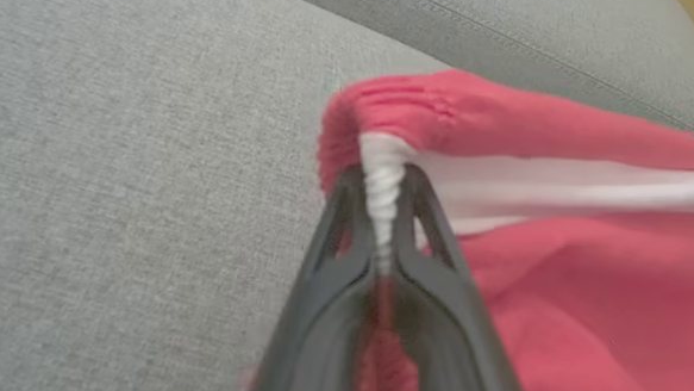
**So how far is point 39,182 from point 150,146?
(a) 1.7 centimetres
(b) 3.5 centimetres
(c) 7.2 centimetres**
b

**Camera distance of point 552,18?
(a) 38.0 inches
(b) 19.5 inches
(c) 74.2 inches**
b

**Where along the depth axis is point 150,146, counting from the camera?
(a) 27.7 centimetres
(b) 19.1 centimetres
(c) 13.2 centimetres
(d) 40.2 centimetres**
b

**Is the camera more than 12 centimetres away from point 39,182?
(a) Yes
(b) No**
a

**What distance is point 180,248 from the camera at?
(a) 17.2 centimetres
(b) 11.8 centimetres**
a

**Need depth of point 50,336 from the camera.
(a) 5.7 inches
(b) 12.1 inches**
a

